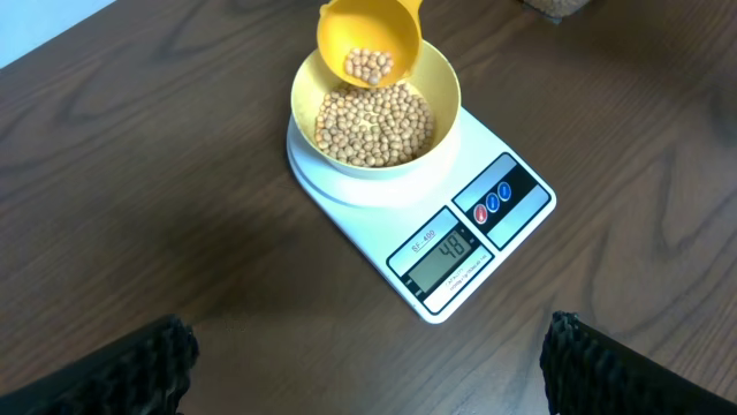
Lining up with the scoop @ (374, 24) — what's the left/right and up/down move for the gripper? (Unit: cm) Right by 0.3 cm, up by 7.2 cm.
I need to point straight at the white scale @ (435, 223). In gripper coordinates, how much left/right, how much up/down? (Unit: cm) Right by 5.1 cm, down by 6.7 cm.
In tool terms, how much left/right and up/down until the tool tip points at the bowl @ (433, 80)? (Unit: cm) Right by 4.9 cm, up by 3.4 cm.
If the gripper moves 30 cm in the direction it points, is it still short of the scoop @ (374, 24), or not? No.
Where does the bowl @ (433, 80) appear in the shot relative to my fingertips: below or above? Above.
